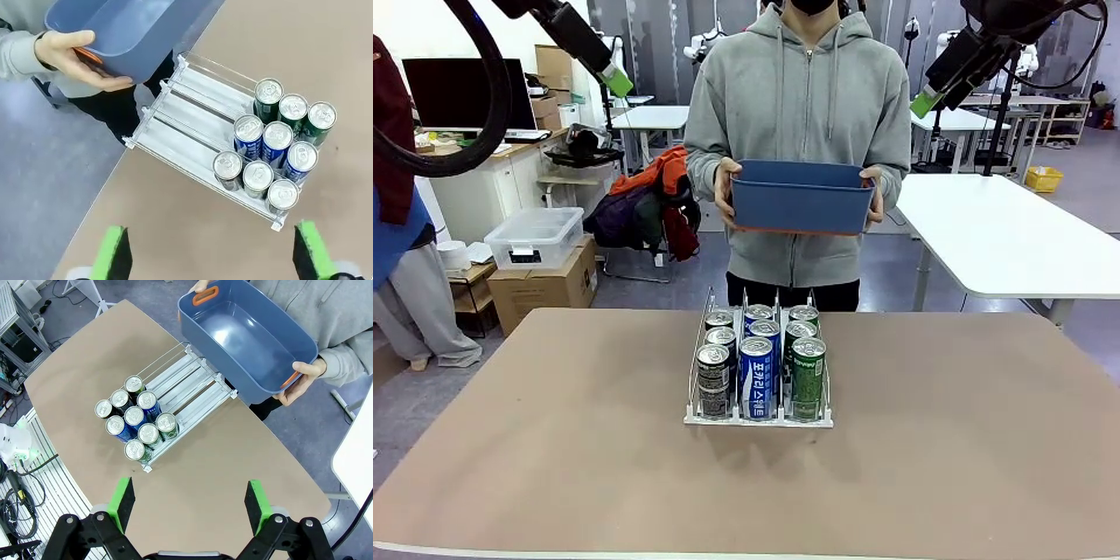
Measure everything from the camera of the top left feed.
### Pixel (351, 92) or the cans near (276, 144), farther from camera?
pixel (351, 92)

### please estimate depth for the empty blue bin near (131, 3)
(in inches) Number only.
22.9

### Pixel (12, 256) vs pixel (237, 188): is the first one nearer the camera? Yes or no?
no

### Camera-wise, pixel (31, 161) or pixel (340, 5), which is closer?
pixel (340, 5)

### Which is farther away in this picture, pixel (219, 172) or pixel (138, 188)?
pixel (138, 188)

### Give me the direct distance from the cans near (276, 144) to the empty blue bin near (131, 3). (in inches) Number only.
14.4

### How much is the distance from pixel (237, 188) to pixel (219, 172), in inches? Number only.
3.1

